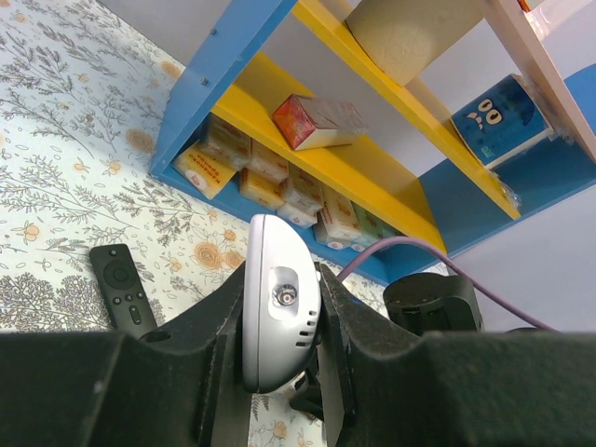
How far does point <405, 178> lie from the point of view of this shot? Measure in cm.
71.8 centimetres.

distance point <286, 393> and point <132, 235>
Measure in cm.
26.0 centimetres.

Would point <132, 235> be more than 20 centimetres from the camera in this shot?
Yes.

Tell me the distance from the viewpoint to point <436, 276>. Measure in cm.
30.8 centimetres.

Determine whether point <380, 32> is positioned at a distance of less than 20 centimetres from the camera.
No.

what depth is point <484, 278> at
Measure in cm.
99.2 centimetres.

